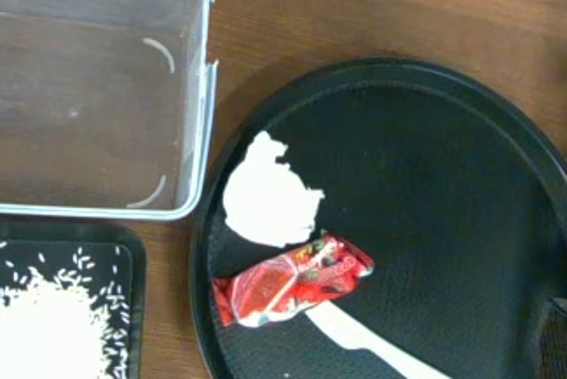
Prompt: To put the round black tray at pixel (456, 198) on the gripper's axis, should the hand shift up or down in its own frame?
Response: For pointing at the round black tray at pixel (456, 198), the required vertical shift in the gripper frame is down.

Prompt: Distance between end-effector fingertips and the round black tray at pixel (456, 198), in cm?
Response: Around 45 centimeters to the round black tray at pixel (456, 198).

